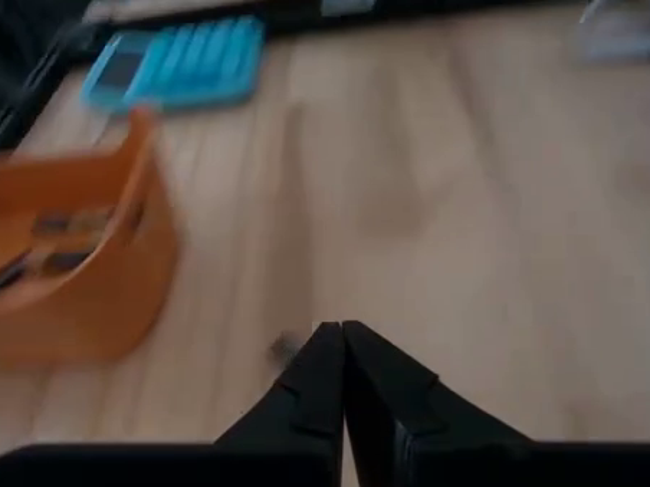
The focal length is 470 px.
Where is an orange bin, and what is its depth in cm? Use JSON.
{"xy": [76, 315], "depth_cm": 20.7}
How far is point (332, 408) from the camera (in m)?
0.07
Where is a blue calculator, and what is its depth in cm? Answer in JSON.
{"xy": [184, 66], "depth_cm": 39.9}
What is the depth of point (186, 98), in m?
0.39
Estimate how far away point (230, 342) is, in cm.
24.8
